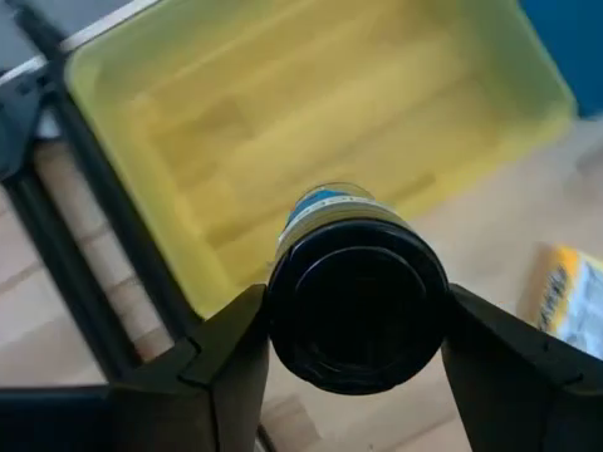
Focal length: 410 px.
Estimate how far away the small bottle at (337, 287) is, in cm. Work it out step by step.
True span ≈ 4.0 cm
Opposite edges: (272, 271), (442, 314)
Apparent span = sqrt((442 - 272)^2 + (314 - 271)^2) = 175 px
Depth = focal length * true span / apparent span = 410 * 4.0 / 175 = 9.4 cm
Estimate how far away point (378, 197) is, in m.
0.301
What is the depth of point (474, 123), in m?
0.300
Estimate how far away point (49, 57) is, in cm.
28.2
